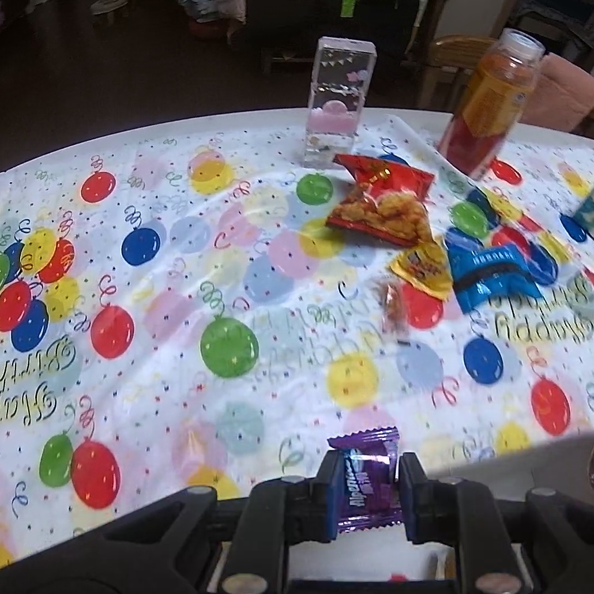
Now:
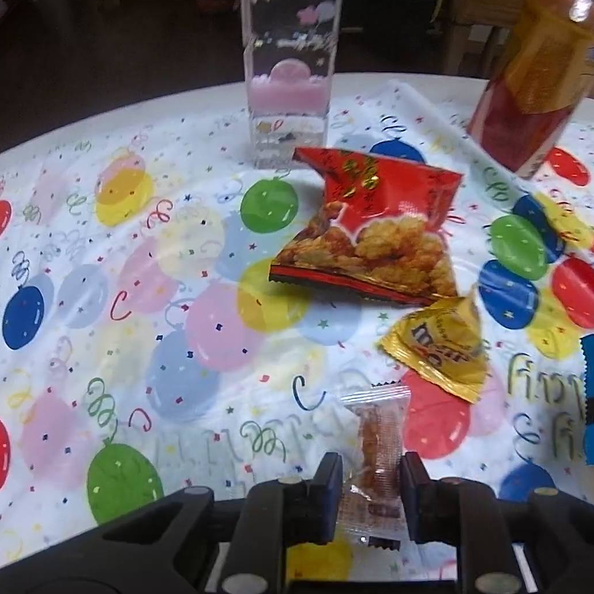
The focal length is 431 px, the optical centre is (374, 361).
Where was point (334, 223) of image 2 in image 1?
[365, 194]
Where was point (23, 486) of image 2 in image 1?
[145, 349]
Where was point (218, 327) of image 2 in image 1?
[289, 254]
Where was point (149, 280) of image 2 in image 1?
[241, 227]
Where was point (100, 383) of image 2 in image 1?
[210, 284]
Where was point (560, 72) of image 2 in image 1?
[496, 110]
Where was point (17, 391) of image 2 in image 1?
[140, 291]
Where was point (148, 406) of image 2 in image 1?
[246, 296]
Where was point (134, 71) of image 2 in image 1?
[132, 90]
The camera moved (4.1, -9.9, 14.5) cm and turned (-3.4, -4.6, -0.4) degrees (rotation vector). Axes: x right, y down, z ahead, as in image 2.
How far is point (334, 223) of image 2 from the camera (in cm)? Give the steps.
Match in image 1: (365, 194)
Lens distortion: too large to triangulate
Estimated depth ≈ 19.9 cm
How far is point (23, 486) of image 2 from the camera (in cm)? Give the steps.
Match in image 1: (145, 349)
Lens distortion: too large to triangulate
Estimated depth ≈ 17.4 cm
